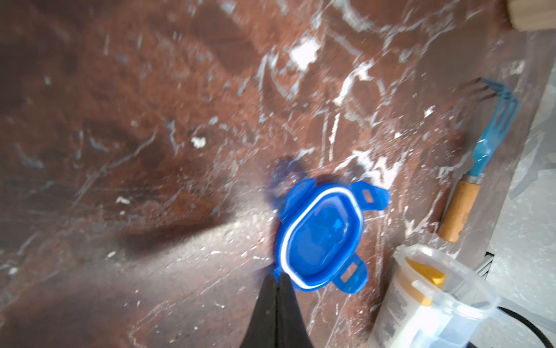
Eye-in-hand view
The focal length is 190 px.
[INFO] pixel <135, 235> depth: 3.8 in
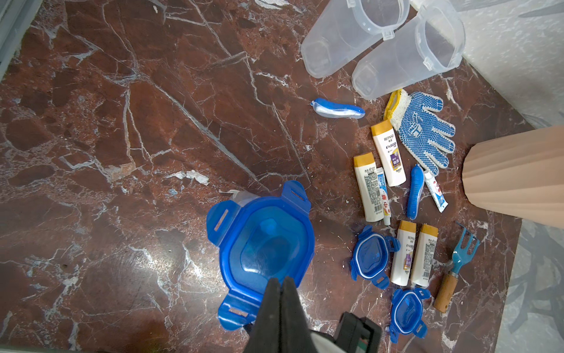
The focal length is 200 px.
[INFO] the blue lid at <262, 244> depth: 6.5 in
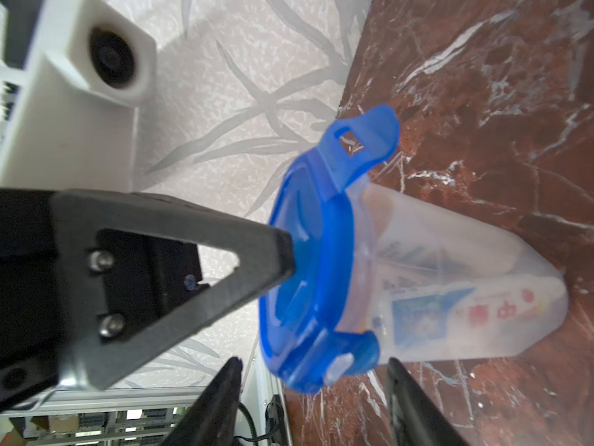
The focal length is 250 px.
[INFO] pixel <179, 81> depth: 17.5 in
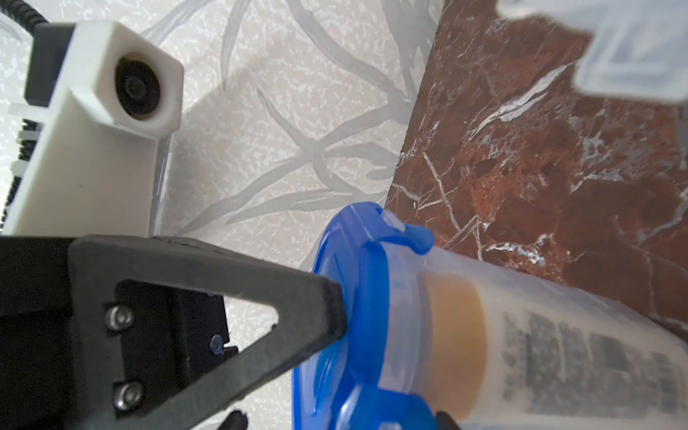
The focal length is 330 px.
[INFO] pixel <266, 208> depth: 21.2 in
